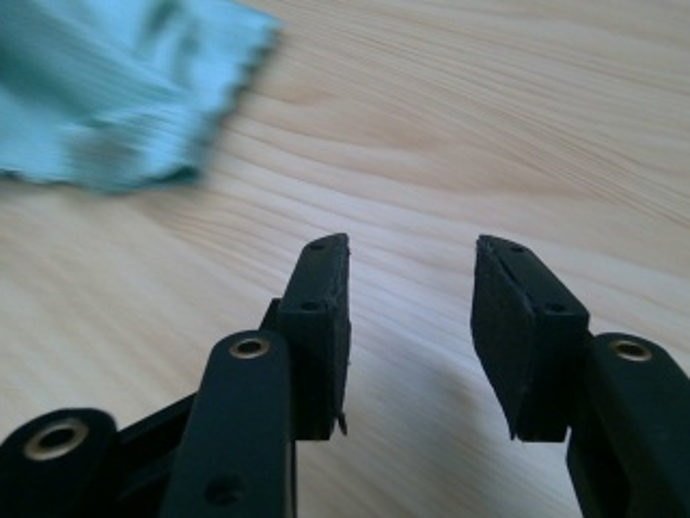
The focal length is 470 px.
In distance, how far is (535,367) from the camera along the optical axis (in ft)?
0.236

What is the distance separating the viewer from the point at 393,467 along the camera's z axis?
0.362 feet

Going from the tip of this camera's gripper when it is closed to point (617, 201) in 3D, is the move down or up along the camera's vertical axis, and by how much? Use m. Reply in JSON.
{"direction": "up", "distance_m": 0.027}

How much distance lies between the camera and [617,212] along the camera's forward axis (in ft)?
0.474

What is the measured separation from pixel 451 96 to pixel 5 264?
0.167 meters

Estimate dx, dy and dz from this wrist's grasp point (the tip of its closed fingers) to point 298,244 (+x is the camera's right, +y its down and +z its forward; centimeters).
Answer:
(-3.0, -1.3, 3.8)

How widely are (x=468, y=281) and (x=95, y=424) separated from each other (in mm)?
102

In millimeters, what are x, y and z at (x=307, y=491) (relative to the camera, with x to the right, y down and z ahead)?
(-9, 54, 110)

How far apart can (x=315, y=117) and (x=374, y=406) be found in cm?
11.4

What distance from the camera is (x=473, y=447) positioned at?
4.35 inches

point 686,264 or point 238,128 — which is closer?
point 686,264

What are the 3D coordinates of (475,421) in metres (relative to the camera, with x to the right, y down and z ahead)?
(0.032, 0.040, 0.114)

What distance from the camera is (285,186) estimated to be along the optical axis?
0.163 meters

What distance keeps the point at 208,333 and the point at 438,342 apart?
0.065 meters

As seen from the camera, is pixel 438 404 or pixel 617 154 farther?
pixel 617 154

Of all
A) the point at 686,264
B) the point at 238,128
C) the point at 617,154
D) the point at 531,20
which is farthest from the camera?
the point at 531,20

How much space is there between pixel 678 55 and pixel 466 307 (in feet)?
0.506

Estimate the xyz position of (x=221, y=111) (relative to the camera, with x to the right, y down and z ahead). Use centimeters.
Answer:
(-4.8, -5.8, 18.7)

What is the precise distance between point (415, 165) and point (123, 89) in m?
0.112

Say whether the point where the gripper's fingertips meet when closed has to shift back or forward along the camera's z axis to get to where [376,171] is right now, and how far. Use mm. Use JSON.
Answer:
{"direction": "forward", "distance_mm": 52}

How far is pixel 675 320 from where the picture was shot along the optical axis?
123 millimetres

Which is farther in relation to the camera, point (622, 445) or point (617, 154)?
point (617, 154)

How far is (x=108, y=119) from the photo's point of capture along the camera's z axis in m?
0.169

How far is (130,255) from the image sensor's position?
0.153 m

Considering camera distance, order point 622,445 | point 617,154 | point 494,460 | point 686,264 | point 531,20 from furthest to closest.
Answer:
1. point 531,20
2. point 617,154
3. point 686,264
4. point 494,460
5. point 622,445

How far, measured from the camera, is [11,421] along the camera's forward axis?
12.7 cm

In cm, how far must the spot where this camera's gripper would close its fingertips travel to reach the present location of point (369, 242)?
3.9
